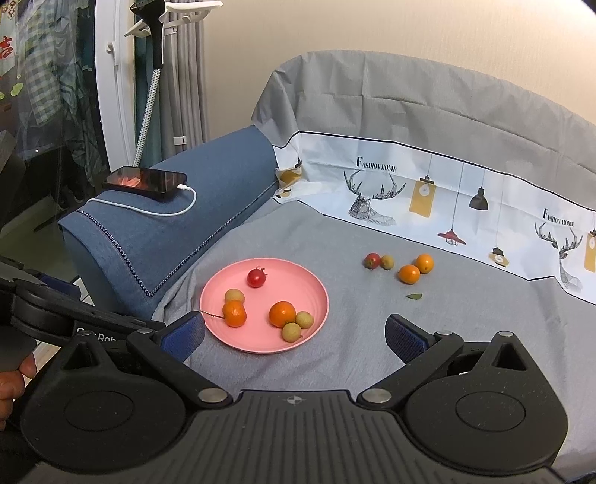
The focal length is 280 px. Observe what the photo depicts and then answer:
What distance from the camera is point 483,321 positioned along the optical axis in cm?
40.9

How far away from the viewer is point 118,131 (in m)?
0.925

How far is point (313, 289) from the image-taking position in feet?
1.508

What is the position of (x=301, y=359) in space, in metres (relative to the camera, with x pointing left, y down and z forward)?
(-0.007, 0.150, 0.365)

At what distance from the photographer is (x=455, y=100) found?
1.932 ft

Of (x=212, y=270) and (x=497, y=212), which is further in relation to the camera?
(x=497, y=212)

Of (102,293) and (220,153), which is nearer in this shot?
(102,293)

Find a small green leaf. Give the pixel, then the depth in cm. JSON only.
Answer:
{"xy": [414, 296], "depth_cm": 46.9}

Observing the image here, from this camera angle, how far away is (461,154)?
632 mm

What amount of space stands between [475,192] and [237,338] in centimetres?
70.2

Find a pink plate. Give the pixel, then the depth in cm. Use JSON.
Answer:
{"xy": [238, 341], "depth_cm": 37.8}

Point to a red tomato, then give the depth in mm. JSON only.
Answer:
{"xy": [256, 277], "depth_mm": 461}

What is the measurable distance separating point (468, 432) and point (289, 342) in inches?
13.96

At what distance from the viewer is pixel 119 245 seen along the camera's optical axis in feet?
1.102

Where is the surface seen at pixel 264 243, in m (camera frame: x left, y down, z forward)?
(0.065, -0.014, 0.570)

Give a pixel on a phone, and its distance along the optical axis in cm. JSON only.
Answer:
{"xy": [145, 181], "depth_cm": 41.9}

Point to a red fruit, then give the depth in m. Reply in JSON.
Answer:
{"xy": [373, 261], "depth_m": 0.527}

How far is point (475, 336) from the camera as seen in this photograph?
38.6 centimetres

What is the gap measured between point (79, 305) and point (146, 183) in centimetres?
35.8

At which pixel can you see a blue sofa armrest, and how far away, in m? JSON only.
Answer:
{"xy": [168, 231], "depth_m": 0.411}

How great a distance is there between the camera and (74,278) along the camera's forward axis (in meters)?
0.904

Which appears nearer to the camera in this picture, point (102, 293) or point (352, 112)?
point (102, 293)

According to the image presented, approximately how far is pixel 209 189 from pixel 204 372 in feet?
1.087
